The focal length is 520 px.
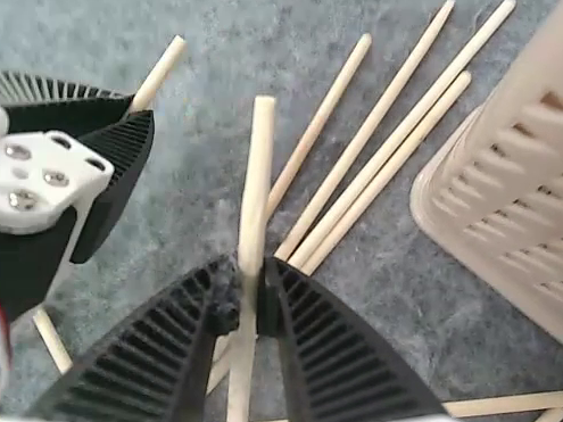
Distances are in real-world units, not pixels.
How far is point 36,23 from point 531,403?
11.73 inches

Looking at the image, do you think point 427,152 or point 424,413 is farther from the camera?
point 427,152

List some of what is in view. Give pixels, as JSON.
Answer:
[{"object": "basket", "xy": [547, 178]}]

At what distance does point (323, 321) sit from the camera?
110mm

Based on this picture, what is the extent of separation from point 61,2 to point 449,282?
0.802 ft

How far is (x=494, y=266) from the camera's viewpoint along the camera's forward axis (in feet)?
0.69

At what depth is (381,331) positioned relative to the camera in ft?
0.74

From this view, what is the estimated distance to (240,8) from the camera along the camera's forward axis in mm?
265

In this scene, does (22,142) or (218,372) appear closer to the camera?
(22,142)

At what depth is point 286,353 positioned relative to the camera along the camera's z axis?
0.10 m

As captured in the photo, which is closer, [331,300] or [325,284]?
[331,300]

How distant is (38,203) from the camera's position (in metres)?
0.12

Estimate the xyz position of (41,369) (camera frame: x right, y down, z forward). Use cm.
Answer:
(-10.8, 7.1, 23.4)

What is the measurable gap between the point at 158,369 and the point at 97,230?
0.231ft

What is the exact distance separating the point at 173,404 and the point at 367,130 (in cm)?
17.9

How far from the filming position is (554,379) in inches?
8.51

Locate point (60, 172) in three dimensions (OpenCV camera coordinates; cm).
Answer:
(-5.7, -1.0, 13.3)

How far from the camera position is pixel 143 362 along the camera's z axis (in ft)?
0.31
